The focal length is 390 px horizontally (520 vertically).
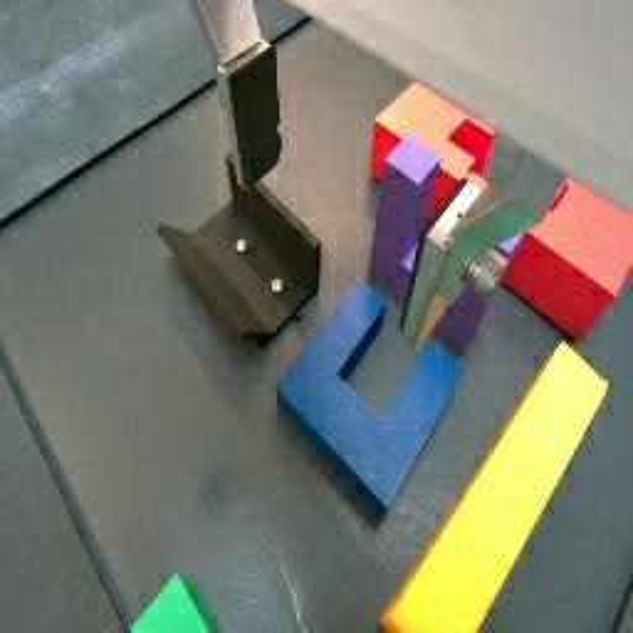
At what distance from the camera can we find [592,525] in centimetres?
26.9

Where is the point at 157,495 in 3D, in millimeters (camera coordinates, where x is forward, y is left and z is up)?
(280, 111, -98)

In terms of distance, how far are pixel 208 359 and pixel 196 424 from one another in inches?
1.69

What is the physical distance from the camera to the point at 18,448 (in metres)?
0.28

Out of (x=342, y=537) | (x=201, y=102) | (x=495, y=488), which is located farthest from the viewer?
(x=201, y=102)

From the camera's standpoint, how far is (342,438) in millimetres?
265

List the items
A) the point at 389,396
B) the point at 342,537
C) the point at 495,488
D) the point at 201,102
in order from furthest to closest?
the point at 201,102
the point at 389,396
the point at 342,537
the point at 495,488

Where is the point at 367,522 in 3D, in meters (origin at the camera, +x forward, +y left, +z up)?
(0.271, -0.041, -0.109)

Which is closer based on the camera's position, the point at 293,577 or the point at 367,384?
the point at 293,577

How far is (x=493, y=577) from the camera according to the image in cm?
22.3

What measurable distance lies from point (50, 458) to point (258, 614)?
18.2 centimetres

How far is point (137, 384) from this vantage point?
0.32m

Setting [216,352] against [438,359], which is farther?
[216,352]

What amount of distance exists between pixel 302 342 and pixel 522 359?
18.7 cm

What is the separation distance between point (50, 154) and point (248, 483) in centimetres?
34.2

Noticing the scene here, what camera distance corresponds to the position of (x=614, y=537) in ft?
0.87

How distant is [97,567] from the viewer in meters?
0.26

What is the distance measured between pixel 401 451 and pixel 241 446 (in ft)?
0.39

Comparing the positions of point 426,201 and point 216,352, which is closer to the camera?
point 426,201

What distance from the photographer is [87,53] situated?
0.42 m

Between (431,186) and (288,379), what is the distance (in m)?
0.15

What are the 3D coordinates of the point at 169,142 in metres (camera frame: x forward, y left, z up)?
(0.444, 0.162, 0.151)

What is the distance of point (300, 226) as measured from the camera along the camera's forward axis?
321 mm
